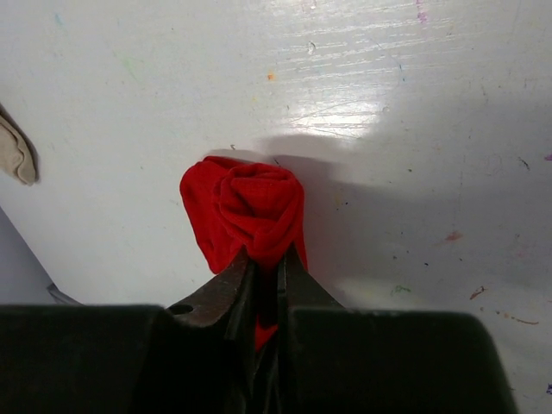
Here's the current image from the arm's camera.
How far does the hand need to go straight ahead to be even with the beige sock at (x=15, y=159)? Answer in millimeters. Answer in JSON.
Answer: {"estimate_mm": 148}
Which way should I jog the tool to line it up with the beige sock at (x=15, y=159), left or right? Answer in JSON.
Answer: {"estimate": "left"}
